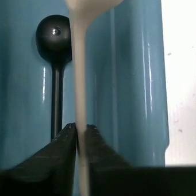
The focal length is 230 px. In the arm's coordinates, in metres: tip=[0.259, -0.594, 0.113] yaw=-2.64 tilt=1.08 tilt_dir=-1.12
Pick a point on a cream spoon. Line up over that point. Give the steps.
Cream spoon: pixel (79, 73)
Spot straight below the gripper: (80, 128)
Gap right in the image ≈ -0.003 m
Gap up in the image ≈ 0.024 m
Image right, in the arm's axes = (cos(yaw), sin(yaw)) = (cos(-2.64), sin(-2.64)) = (-0.877, -0.481)
Image up, in the arm's axes = (-sin(yaw), cos(yaw)) = (0.481, -0.877)
Move = gap right × image right + gap up × image up = -0.003 × (-0.877, -0.481) + 0.024 × (0.481, -0.877) = (0.014, -0.020) m
Goal = tip + move = (0.259, -0.594) + (0.014, -0.020) = (0.273, -0.614) m
Length of the move = √(0.014² + (-0.020)²) = 0.024 m
Lined up before the move (within 0.02 m)? 0.024 ≥ 0.02, so no
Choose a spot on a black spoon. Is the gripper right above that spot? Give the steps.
Black spoon: pixel (54, 34)
Spot straight below the gripper: (80, 128)
Gap right in the image ≈ -0.021 m
Gap up in the image ≈ 0.093 m
Image right, in the arm's axes = (cos(yaw), sin(yaw)) = (cos(-2.64), sin(-2.64)) = (-0.877, -0.481)
Image up, in the arm's axes = (-sin(yaw), cos(yaw)) = (0.481, -0.877)
Move = gap right × image right + gap up × image up = -0.021 × (-0.877, -0.481) + 0.093 × (0.481, -0.877) = (0.063, -0.071) m
Goal = tip + move = (0.259, -0.594) + (0.063, -0.071) = (0.322, -0.665) m
Length of the move = √(0.063² + (-0.071)²) = 0.095 m
Lined up (within 0.02 m)? 0.095 ≥ 0.02, so no
